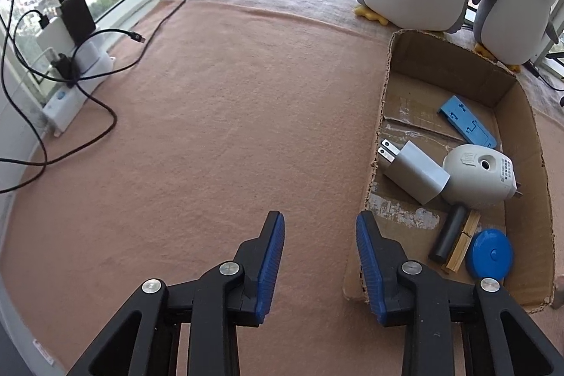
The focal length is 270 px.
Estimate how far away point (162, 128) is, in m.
0.230
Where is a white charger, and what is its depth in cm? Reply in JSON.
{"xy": [414, 172], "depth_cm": 19.5}
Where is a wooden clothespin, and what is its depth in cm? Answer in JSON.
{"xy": [463, 249], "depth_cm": 18.3}
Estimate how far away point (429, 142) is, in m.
0.249
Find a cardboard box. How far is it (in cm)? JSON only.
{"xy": [538, 157], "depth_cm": 19.1}
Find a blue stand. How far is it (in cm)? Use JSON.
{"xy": [467, 122], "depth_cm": 25.7}
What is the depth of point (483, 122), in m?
0.275
